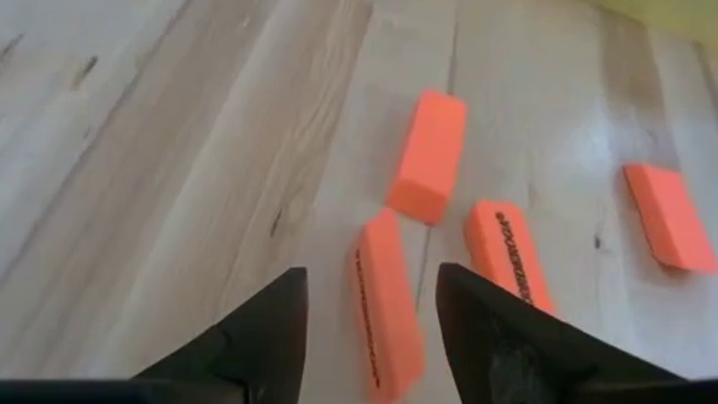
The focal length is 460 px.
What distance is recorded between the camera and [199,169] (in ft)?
0.52

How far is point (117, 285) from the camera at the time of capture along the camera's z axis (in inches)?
5.21

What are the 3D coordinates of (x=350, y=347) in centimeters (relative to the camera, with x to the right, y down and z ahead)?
(-0.3, 4.6, 14.6)

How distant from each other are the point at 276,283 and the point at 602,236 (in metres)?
0.17

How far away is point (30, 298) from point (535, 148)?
20.6 centimetres

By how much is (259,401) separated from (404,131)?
153 mm

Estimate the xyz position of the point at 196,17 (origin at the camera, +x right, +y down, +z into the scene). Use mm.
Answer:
(-70, -79, 195)

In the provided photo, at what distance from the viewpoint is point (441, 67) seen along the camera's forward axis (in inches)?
8.99

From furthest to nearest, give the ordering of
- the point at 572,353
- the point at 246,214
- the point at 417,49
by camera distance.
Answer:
the point at 417,49
the point at 246,214
the point at 572,353

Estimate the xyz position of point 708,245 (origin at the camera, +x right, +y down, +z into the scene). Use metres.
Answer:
(0.152, 0.019, 0.206)

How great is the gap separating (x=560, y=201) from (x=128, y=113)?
0.18 meters

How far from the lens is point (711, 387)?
4.1cm

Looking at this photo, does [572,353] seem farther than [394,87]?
No

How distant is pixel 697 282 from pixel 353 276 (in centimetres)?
16.0

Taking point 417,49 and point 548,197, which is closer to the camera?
point 548,197

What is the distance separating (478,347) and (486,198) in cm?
11.8

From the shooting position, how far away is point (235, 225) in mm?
154

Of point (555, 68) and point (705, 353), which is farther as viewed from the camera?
point (555, 68)

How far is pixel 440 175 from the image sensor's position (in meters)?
0.18

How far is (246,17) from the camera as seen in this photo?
0.670 ft

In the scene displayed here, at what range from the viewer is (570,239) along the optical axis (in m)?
0.20

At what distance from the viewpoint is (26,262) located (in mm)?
127

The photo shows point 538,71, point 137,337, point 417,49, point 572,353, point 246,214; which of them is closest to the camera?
point 572,353
